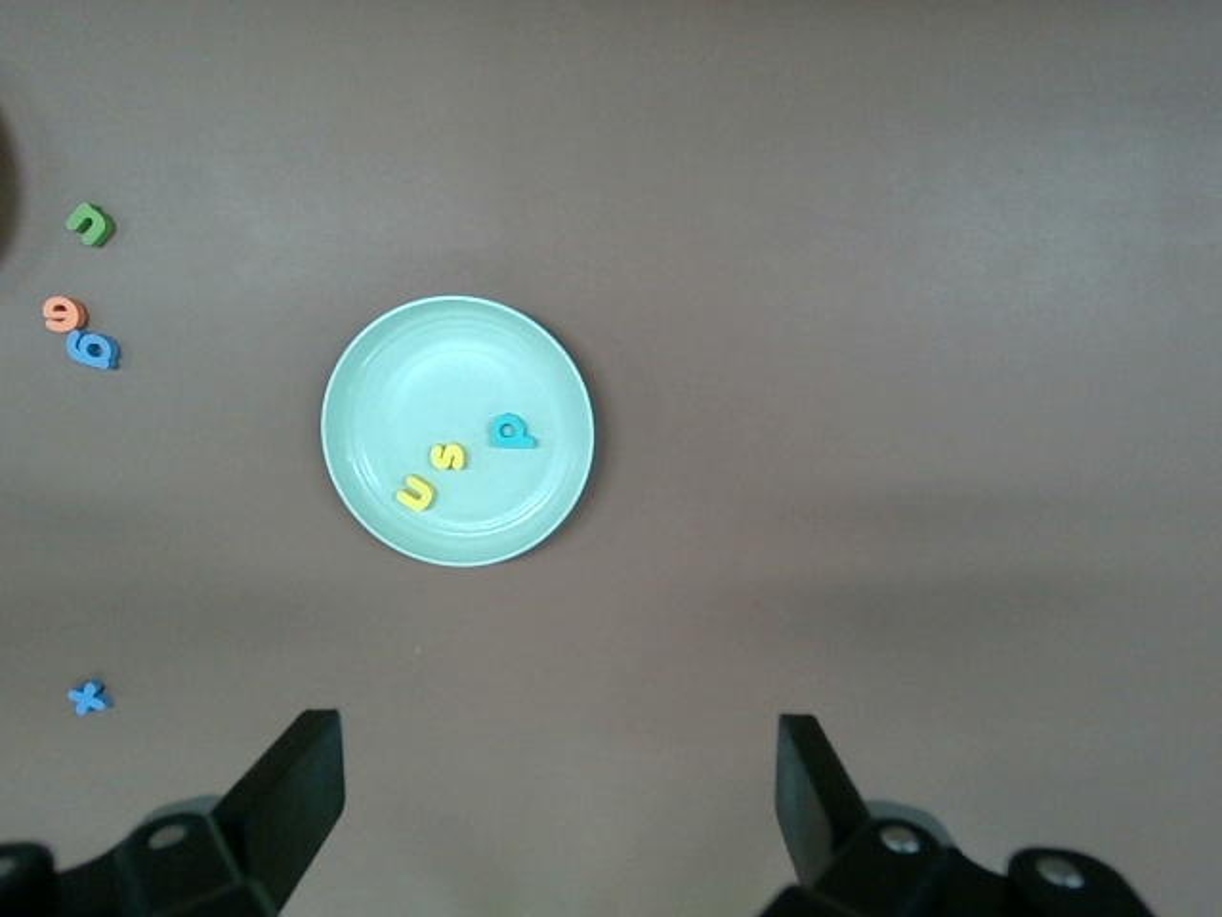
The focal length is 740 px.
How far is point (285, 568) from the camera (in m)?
0.583
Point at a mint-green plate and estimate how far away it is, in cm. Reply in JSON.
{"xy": [447, 363], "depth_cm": 54.9}
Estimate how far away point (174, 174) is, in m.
0.531
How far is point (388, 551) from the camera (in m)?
0.581
